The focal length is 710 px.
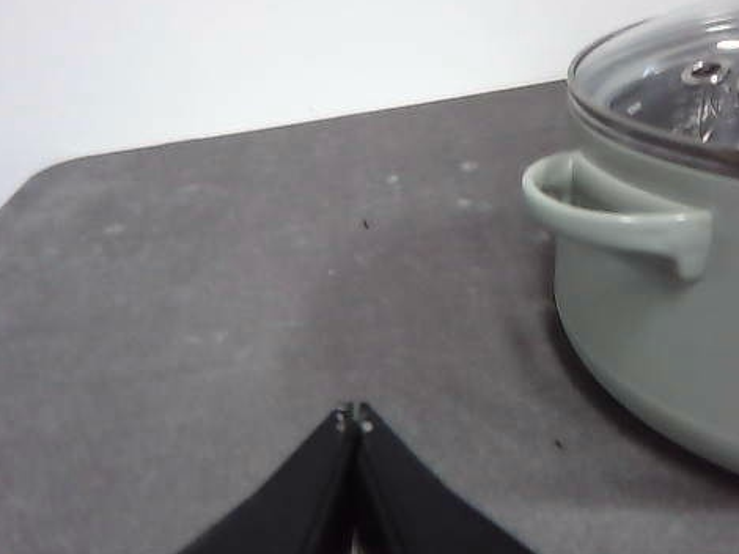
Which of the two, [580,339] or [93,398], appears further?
[93,398]

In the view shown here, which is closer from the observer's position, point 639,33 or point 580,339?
point 580,339

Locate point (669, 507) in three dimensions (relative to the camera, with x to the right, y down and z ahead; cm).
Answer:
(11.6, 9.0, 28.1)

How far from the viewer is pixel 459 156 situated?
0.630 meters

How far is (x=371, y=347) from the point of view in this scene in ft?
1.323

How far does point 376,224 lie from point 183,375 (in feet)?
0.660

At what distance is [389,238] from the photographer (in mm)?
518

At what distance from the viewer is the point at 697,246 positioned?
0.233 meters

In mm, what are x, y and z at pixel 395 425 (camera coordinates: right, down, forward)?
(13, 72, 344)

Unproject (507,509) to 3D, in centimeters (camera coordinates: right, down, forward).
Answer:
(5.6, 9.5, 29.2)

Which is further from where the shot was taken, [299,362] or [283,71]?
[283,71]

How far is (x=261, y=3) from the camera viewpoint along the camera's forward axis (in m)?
0.723

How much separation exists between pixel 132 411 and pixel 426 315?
17.4cm

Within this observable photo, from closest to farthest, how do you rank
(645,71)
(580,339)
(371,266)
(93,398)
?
(580,339)
(645,71)
(93,398)
(371,266)

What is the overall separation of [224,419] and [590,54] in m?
0.253

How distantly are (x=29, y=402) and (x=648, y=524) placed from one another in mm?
324

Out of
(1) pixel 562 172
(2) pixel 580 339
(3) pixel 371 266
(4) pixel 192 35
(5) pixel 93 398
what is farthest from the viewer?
(4) pixel 192 35

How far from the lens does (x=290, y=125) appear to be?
78.4 cm

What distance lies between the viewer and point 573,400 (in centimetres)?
34.3

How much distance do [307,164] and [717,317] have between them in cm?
47.7

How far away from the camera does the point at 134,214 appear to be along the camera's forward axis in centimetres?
62.2

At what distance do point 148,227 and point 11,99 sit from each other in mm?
279

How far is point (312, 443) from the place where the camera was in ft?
0.369
